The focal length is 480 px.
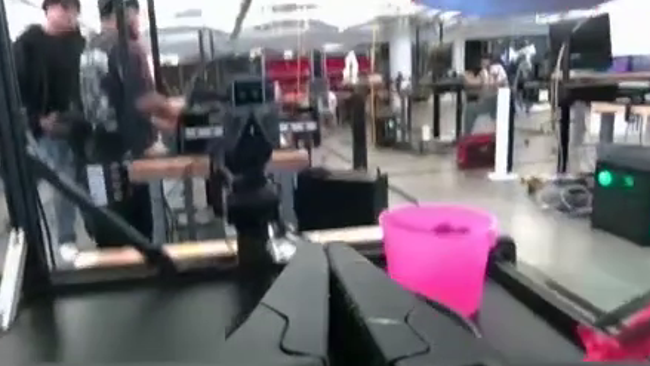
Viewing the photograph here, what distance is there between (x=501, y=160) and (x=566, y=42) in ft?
4.379

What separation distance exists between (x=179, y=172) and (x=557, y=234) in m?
2.542

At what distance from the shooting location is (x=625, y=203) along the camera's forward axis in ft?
10.598

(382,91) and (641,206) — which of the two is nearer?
(641,206)

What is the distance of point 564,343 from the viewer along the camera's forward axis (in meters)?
0.574

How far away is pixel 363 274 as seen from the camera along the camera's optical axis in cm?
8.6

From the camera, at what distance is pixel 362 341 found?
73 mm

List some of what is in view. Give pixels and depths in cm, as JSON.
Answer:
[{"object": "pink basket", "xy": [437, 252], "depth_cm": 60.2}]

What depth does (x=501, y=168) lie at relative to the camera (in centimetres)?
480.3

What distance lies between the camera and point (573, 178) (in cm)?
399.0

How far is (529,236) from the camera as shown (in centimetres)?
334.7

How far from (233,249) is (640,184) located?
10.066ft

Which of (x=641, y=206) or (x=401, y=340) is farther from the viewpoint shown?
(x=641, y=206)

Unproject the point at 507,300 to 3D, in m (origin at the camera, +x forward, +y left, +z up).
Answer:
(0.683, -0.245, -0.159)

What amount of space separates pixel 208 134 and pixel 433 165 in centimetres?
491.0

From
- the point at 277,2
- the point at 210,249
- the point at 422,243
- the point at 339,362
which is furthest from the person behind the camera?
the point at 277,2

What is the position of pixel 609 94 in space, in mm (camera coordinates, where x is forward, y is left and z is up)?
(3597, -1970, 620)

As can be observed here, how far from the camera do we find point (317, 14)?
14.929 ft
